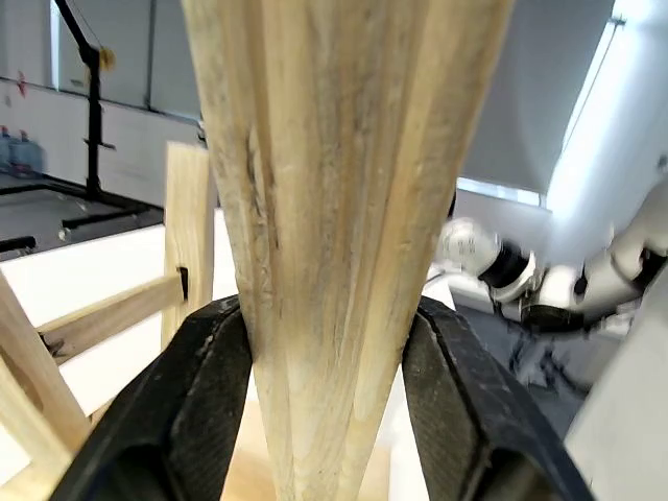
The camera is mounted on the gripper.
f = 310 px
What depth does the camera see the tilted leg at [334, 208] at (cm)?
5.9 cm.
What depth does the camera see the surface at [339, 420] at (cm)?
9.7 cm.
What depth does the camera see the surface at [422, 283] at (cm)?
7.0 cm.
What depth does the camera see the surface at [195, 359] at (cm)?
6.3 cm.
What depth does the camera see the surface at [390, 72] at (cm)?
4.9 cm.
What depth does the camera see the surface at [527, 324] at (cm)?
40.4 cm.
